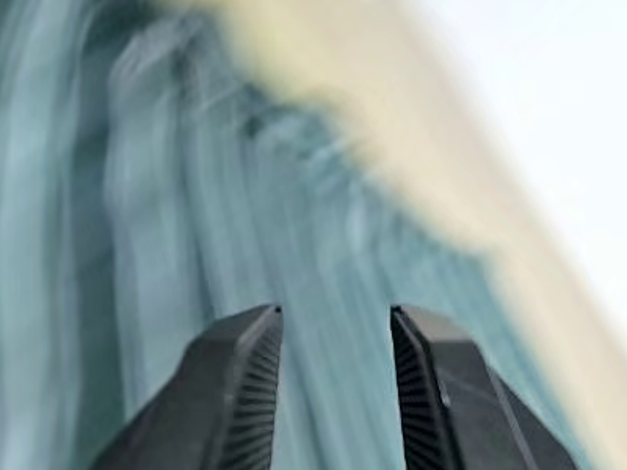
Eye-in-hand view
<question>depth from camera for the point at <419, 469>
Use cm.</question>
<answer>Estimated at 6.9 cm.</answer>
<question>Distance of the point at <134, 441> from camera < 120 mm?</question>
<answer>yep</answer>
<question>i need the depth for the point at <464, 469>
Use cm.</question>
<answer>Its depth is about 5.6 cm.</answer>
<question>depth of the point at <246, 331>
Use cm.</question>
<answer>7.9 cm, roughly.</answer>
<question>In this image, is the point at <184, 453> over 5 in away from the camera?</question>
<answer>nope</answer>
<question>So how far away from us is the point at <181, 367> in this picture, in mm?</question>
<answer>Maybe 69 mm.</answer>
